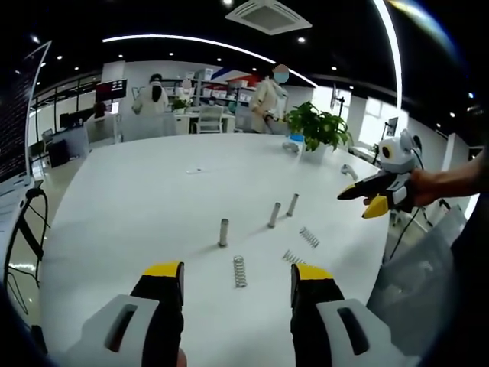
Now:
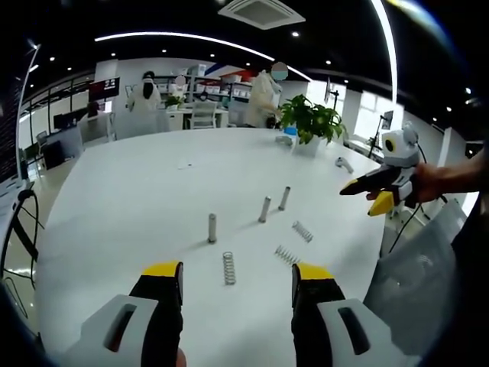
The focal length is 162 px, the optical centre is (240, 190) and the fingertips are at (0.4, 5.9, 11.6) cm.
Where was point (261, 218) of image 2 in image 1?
[270, 223]
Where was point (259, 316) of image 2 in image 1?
[267, 318]
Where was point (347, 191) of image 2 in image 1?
[345, 196]
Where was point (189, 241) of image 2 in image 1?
[198, 245]
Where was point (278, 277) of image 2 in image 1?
[286, 281]
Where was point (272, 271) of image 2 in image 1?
[280, 275]
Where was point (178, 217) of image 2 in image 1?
[188, 221]
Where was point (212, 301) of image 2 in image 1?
[222, 303]
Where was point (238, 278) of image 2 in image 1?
[248, 281]
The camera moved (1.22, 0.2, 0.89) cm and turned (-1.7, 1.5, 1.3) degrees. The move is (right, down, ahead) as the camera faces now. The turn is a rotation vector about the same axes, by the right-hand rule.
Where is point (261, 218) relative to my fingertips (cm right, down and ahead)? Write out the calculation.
In image 1: (270, 223)
Lens distortion: small
Without the rotation = (270, 223) rotated by (1.7, -1.5, -1.3) degrees = (266, 217)
Parallax in x = 266 - 261 = 5 px, too small to triangulate
Estimated depth ≈ 32.5 cm
Right of the camera ≈ 4.4 cm
Down from the camera ≈ 5.7 cm
From the fingertips = (right, down, depth) - fingertips = (4.4, 5.7, 32.5) - (0.4, 5.9, 11.6) = (4.0, -0.2, 20.9) cm
If I closed now, would that point be between the fingertips? no
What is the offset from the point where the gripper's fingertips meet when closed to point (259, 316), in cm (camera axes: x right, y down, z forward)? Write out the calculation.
In image 1: (267, 318)
Lens distortion: too large to triangulate
Estimated depth ≈ 16.1 cm
Right of the camera ≈ 2.5 cm
Down from the camera ≈ 16.3 cm
From the fingertips = (right, down, depth) - fingertips = (2.5, 16.3, 16.1) - (0.4, 5.9, 11.6) = (2.1, 10.4, 4.5) cm
If I closed now, would that point be between the fingertips? no
